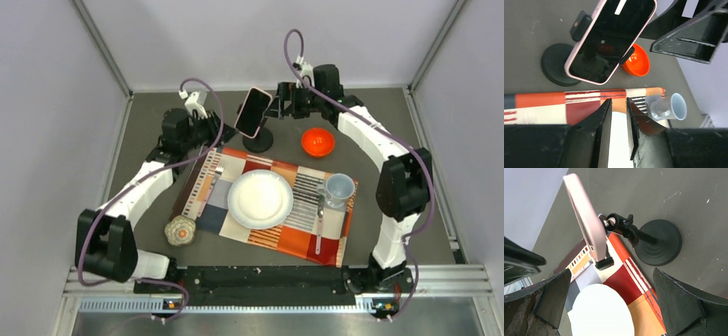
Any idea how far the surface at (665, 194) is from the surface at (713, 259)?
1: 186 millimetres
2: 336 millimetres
1: 186 millimetres

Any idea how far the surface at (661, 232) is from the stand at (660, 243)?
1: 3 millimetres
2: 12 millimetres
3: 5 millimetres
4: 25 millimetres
4: 25 millimetres

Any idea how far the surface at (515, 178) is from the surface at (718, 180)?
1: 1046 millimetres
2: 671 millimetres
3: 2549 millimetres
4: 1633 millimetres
2: 671 millimetres

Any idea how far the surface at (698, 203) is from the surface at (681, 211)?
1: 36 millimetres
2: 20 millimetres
1: 36 millimetres

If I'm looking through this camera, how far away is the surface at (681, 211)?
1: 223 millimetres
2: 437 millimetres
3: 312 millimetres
3: 312 millimetres

